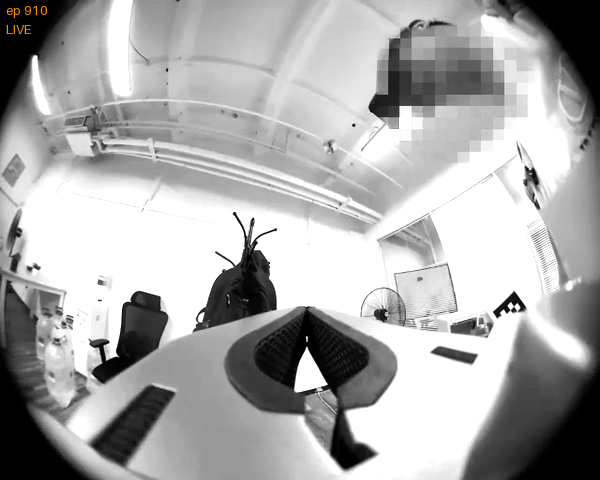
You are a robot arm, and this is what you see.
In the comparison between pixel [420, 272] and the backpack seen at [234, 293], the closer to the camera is the backpack seen at [234, 293].
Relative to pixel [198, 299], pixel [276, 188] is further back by two feet.
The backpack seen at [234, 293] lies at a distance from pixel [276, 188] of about five feet.
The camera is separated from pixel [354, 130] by six feet.
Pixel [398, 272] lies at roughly seven feet from the camera.
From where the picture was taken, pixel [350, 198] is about seven feet away.
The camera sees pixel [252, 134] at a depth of seven feet.
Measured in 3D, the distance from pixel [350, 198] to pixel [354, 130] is four feet.
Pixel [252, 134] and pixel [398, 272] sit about twelve feet from each other.
